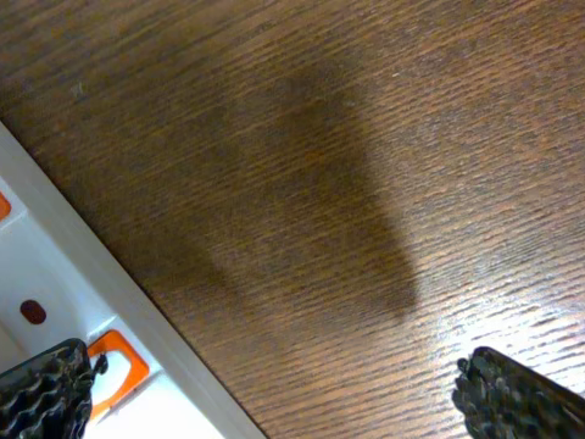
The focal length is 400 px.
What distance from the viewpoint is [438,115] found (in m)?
0.106

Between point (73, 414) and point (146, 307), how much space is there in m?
0.034

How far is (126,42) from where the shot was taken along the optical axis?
0.108 metres

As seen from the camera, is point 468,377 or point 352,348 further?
point 352,348

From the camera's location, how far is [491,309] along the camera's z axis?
0.115 meters

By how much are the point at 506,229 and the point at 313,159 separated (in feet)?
0.186

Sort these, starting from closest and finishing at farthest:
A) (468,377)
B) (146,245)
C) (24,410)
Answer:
(24,410), (468,377), (146,245)

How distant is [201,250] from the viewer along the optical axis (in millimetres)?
117

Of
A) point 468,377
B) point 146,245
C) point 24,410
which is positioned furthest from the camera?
point 146,245

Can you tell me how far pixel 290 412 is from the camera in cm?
12.5

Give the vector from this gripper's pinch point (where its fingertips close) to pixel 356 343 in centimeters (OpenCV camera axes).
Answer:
(2.2, 0.3, 2.5)

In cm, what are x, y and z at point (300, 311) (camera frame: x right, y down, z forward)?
(0.2, 2.8, 11.9)

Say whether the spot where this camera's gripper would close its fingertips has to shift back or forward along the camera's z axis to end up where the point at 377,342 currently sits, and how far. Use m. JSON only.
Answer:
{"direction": "forward", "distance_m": 0.024}

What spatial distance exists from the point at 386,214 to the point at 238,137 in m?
0.047

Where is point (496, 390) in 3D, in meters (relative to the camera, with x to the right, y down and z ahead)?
(0.043, 0.036, 0.084)

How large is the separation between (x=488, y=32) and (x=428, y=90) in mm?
20

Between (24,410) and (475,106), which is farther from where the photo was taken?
(475,106)

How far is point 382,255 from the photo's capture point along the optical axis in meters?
0.114

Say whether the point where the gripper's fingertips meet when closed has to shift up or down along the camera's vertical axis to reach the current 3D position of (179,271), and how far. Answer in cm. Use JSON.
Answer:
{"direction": "up", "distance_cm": 1.9}

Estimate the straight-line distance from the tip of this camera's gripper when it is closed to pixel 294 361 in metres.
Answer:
0.029

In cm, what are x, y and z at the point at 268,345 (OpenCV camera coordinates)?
(-0.7, 3.9, 12.1)

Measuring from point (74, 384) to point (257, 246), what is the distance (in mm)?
56

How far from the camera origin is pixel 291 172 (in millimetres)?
111

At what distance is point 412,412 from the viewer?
0.401 feet

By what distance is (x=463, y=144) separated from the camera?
10.7 cm

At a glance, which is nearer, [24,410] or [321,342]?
[24,410]

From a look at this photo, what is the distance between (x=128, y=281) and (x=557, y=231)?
122 millimetres
